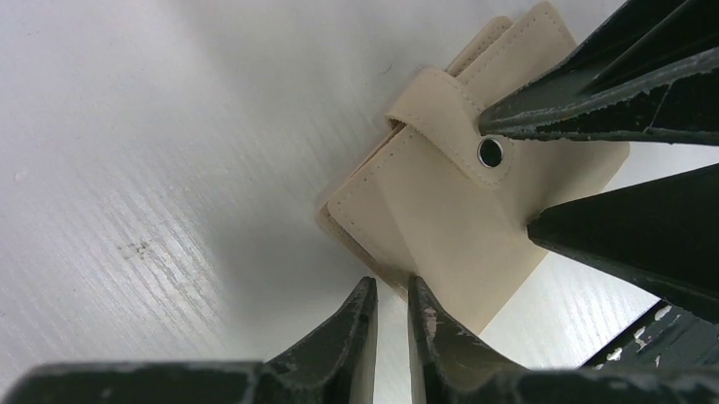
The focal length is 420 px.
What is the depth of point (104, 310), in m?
0.126
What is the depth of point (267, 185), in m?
0.137
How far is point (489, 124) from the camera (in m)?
0.134
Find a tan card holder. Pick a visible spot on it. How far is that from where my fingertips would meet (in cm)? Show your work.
Where the fingertips would meet: at (391, 287), depth: about 14.9 cm
Tan card holder: at (428, 211), depth: about 14.4 cm
Ahead = object depth - fingertip depth = 14.4 - 14.9 = -0.5 cm
Right of the fingertips: about 1.3 cm
Down from the fingertips: about -2.7 cm
Total distance = sqrt(ahead^2 + right^2 + down^2) = sqrt((-0.5)^2 + 1.3^2 + (-2.7)^2) = 3.0 cm
